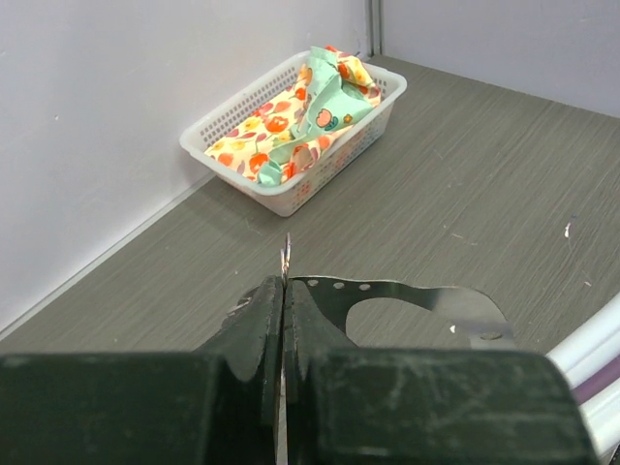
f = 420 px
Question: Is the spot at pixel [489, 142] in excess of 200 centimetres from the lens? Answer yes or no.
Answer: no

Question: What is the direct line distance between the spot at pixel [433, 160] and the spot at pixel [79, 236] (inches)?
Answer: about 24.5 inches

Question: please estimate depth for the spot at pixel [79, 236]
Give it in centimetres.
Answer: about 69.1 centimetres

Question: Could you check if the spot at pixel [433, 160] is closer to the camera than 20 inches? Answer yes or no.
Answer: no

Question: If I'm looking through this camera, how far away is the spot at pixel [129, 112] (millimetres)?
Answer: about 660 millimetres

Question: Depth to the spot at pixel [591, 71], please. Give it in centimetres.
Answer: about 74.6 centimetres

